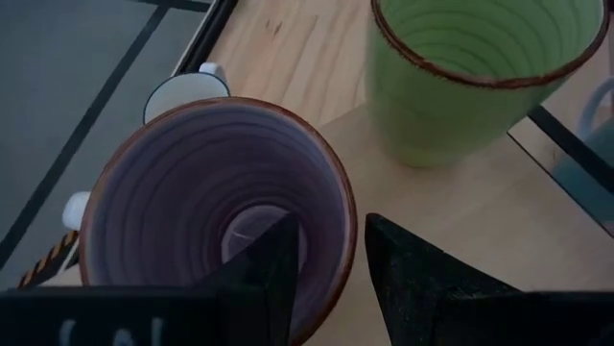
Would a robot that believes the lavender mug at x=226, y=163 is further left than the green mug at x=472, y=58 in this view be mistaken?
No.
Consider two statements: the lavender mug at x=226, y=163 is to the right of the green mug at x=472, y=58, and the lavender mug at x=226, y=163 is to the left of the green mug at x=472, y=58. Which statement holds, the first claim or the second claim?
The second claim.
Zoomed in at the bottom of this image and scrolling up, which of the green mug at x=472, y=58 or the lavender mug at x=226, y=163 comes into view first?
The lavender mug.
